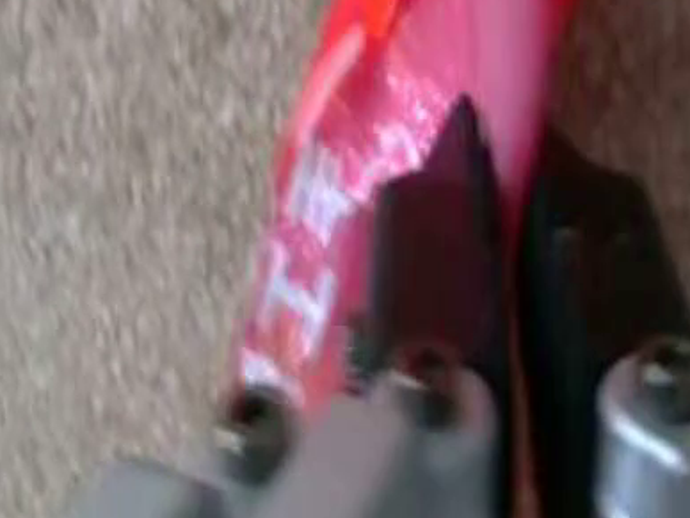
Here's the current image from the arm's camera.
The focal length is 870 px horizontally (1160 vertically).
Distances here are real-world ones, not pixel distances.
Straight-line distance, the spot at (6,504) to the spot at (399,24): 14.4 centimeters.
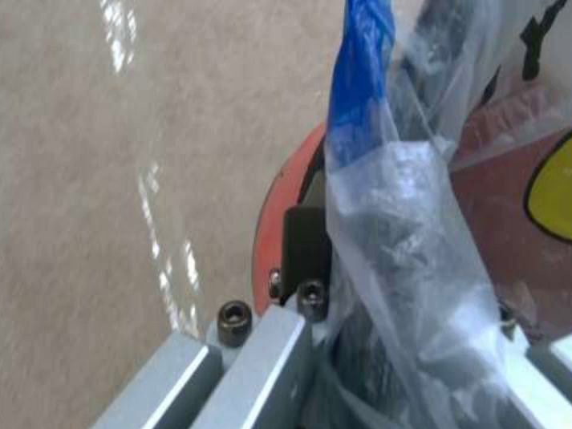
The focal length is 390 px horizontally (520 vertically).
Straight-line distance, the spot at (35,131) to the spot at (280,138): 30.5 centimeters.
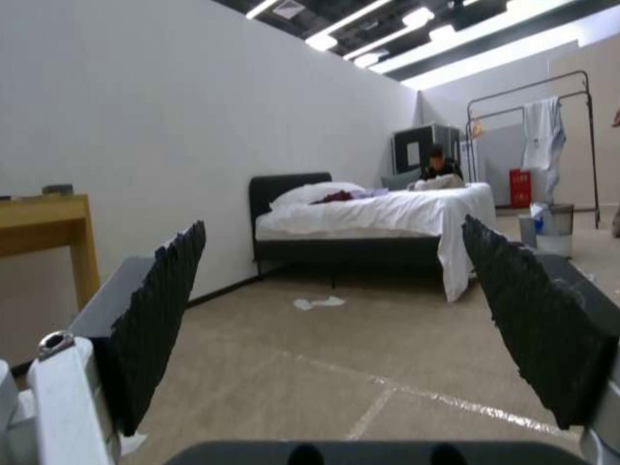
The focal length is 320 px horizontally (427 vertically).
Straight-line distance, the spot at (187,176) to the spot at (441,330): 222.6 centimeters.
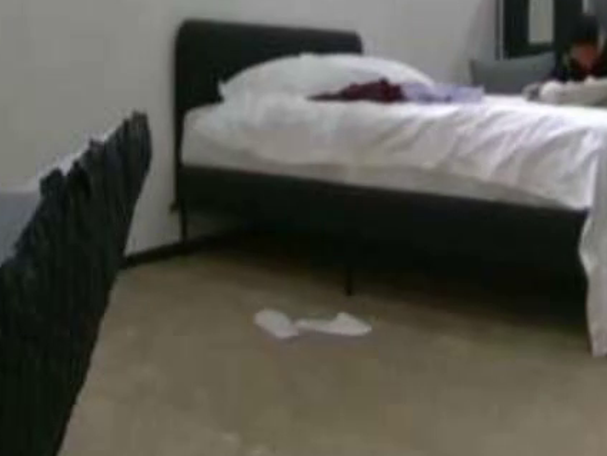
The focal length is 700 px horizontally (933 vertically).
Straight-line distance, the spot at (173,46) to the spot at (532,276): 180.7 centimeters.
